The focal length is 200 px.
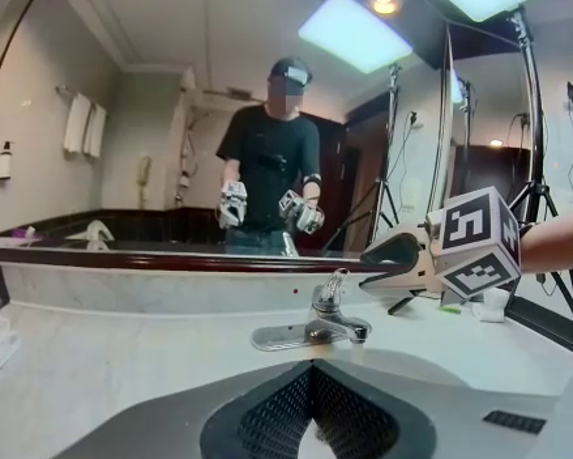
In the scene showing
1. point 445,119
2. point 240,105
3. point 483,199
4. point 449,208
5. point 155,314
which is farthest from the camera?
point 240,105

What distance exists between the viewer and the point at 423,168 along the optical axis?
0.878 m

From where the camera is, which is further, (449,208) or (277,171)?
(277,171)

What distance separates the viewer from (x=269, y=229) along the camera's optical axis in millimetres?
1083

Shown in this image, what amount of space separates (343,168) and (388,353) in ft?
6.090

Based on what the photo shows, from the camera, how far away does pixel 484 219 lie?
0.401 feet

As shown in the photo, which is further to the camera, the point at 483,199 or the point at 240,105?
the point at 240,105

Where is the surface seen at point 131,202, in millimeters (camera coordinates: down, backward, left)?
(-260, -1445, 1278)

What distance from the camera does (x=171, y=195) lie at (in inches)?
68.35

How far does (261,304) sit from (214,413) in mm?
377

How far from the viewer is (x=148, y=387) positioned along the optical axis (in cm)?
18.9

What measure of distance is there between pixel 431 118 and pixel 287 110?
75.7 centimetres

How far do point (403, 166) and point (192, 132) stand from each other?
6.303 feet

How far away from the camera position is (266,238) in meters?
1.086

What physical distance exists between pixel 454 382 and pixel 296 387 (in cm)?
38.2

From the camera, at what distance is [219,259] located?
0.378 metres

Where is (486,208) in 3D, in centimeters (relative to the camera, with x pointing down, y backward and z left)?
(-2.6, -12.5, -17.4)

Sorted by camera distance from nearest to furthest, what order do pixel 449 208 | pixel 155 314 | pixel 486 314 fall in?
pixel 449 208, pixel 155 314, pixel 486 314

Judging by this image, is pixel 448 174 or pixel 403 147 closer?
pixel 448 174

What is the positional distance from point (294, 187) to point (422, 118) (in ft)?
2.683

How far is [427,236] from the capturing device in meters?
0.205

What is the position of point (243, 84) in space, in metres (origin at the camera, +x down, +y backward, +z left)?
(-1.382, -1.704, 0.428)

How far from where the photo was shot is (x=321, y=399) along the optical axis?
0.258ft
